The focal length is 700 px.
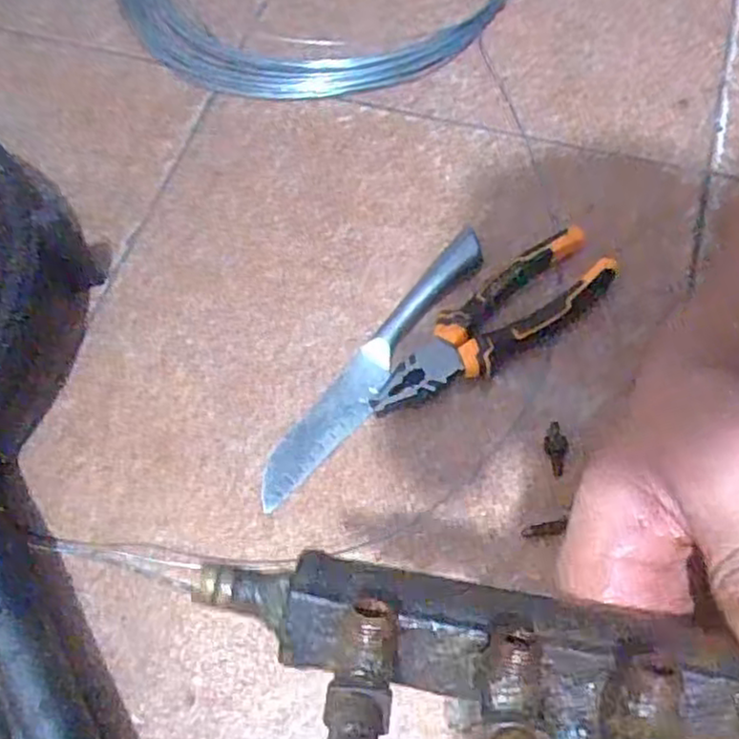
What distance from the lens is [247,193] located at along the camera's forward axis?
551 millimetres

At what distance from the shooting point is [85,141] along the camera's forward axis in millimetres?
580

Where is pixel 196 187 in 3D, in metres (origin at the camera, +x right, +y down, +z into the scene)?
(-0.136, -0.143, 0.552)

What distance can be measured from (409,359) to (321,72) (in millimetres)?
275

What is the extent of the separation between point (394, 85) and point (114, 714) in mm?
495

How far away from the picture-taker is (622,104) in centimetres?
56.7

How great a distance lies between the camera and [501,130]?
1.834 feet

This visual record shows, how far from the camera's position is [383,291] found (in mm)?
505

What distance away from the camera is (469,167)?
21.38 inches

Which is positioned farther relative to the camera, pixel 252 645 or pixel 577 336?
pixel 577 336

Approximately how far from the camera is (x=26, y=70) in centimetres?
60.8

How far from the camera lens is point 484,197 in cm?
52.8

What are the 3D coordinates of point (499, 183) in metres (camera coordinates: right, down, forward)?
(0.099, -0.141, 0.535)

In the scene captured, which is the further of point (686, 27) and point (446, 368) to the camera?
point (686, 27)

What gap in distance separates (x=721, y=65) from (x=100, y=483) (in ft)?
1.904

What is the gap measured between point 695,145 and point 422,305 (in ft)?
0.870

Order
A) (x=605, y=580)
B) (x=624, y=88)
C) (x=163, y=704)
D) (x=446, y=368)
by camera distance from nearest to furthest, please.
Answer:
(x=605, y=580) → (x=163, y=704) → (x=446, y=368) → (x=624, y=88)

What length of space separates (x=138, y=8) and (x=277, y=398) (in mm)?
396

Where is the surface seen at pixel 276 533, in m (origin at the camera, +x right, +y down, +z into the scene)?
(-0.057, 0.100, 0.430)

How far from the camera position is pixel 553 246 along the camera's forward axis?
1.605 ft

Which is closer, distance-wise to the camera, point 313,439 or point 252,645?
point 252,645

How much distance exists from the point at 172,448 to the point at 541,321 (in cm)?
25.7

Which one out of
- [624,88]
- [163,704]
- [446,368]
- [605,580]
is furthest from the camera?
[624,88]
